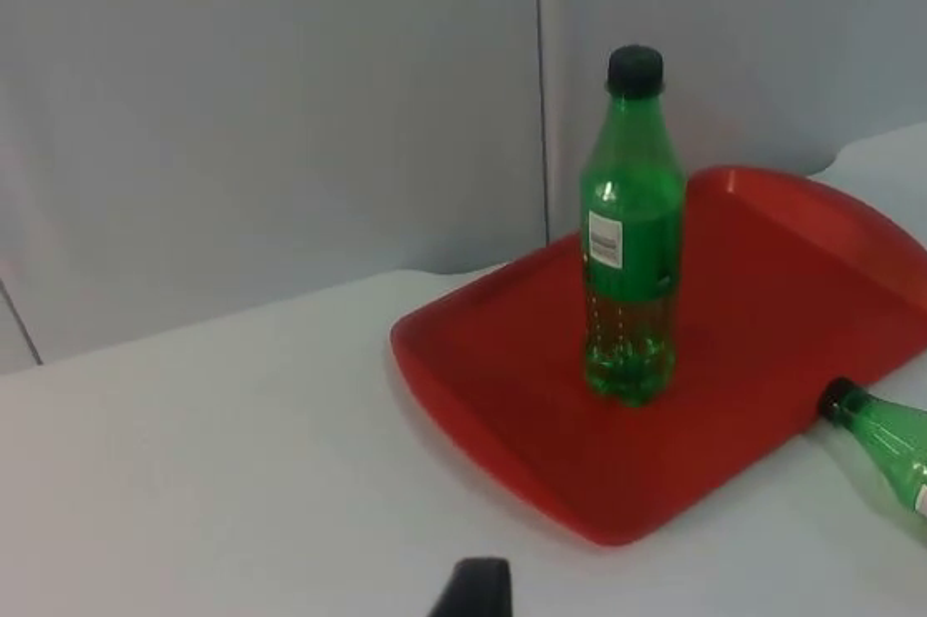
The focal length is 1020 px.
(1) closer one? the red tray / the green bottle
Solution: green bottle
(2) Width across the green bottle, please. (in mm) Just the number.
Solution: 59
